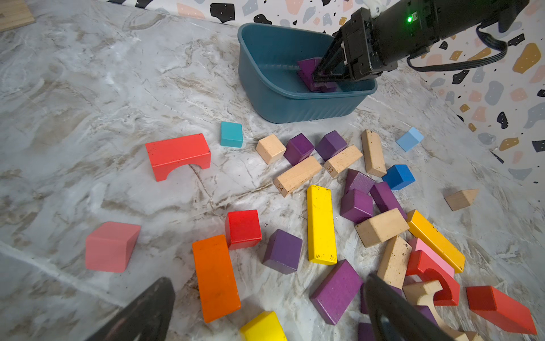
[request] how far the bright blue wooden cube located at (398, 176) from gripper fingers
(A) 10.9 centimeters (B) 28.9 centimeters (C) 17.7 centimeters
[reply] B
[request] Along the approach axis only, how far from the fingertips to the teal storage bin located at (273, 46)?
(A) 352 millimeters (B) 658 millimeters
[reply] A
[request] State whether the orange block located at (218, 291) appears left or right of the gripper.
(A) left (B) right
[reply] A
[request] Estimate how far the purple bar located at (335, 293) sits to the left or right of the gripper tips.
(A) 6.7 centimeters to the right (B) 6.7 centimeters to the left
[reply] A
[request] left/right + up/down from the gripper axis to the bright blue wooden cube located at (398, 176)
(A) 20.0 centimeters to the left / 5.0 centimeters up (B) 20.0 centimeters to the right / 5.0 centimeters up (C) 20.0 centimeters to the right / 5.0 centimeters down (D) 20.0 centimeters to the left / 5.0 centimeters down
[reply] C
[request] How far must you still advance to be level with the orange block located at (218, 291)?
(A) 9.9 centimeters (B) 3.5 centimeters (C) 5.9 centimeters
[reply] B
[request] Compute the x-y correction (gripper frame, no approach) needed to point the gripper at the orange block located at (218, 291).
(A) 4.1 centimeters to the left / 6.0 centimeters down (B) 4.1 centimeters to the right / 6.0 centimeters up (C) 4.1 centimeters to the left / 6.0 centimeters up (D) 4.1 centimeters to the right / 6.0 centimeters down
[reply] A
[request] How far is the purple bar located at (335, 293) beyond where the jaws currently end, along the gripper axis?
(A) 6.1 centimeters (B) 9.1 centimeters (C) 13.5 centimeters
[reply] A
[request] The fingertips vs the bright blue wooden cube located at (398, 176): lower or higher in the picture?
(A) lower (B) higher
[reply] A
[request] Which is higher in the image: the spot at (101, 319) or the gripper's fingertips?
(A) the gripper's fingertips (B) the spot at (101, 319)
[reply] A
